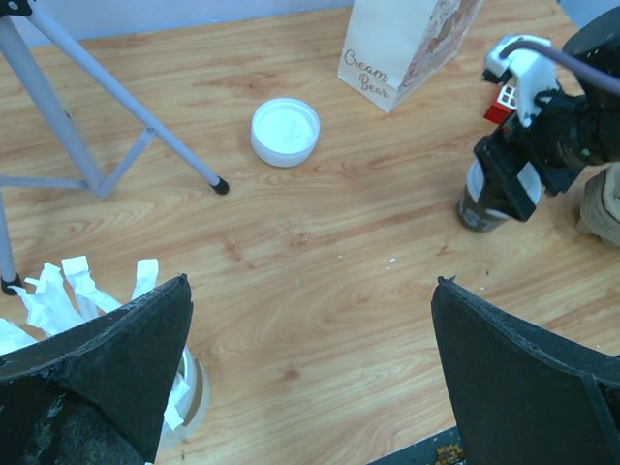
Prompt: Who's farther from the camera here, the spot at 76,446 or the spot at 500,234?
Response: The spot at 500,234, it's more distant.

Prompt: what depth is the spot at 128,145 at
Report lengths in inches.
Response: The depth is 23.2 inches.

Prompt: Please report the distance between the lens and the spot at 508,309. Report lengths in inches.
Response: Its depth is about 21.4 inches.

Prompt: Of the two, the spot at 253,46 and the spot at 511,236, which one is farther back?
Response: That's the spot at 253,46.

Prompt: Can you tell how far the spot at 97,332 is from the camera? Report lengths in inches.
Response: I'd say 3.6 inches.

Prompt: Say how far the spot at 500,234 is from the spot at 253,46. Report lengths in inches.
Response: About 19.5 inches apart.

